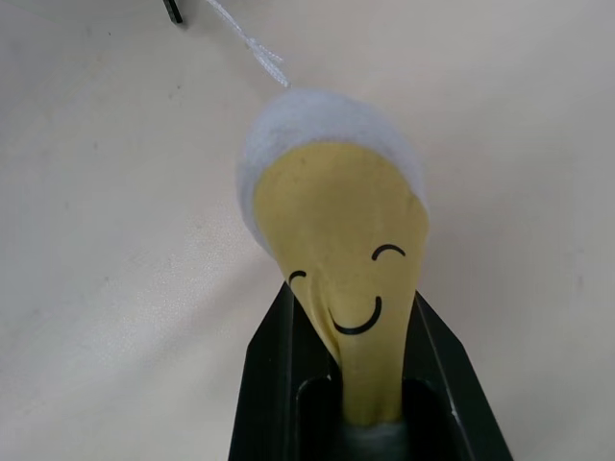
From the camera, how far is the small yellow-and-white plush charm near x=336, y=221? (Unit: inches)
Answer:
2.5 inches
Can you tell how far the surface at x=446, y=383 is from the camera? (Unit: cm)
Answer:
5.9 centimetres
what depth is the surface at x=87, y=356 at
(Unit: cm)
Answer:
12.9 centimetres
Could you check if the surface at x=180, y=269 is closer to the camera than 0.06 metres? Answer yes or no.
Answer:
no
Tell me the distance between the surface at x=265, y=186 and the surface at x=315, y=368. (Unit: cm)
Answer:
3.4 centimetres
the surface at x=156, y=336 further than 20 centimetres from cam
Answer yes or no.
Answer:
no
